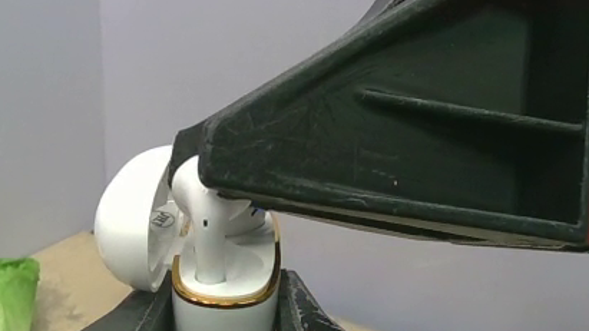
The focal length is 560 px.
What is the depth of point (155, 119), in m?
0.83
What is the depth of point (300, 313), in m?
0.11
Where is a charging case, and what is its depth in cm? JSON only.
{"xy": [225, 318], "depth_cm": 10.9}
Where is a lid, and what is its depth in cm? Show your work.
Pixel: (139, 218)
Edge pixels: (139, 155), (139, 288)
Apparent size = 288 - 155 = 133 px
Real size ~ 2.8 cm
Depth = focal length * real size / apparent size = 560 * 2.8 / 133 = 11.8 cm
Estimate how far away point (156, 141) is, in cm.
84.5
